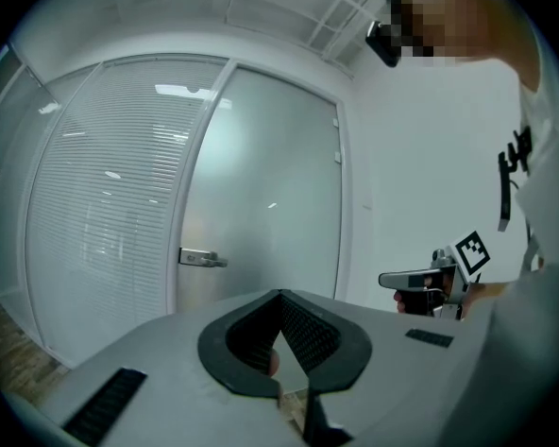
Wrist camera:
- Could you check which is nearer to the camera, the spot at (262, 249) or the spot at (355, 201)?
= spot at (262, 249)
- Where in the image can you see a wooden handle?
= Not visible.
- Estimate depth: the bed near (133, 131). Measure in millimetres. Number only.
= Not in frame.
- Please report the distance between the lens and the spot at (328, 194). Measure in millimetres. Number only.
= 821
